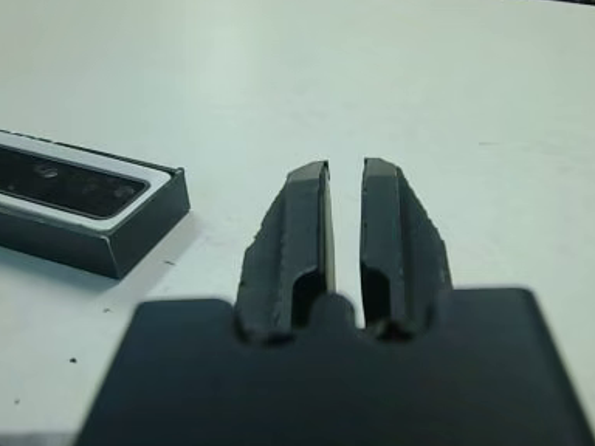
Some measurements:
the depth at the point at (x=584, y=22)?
Its depth is about 460 millimetres.

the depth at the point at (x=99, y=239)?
Its depth is about 175 millimetres.

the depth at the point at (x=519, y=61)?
Its depth is about 368 millimetres.

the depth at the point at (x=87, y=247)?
Its depth is about 181 millimetres.

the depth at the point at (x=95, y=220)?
Its depth is about 180 millimetres.

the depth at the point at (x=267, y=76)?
Its depth is about 343 millimetres.

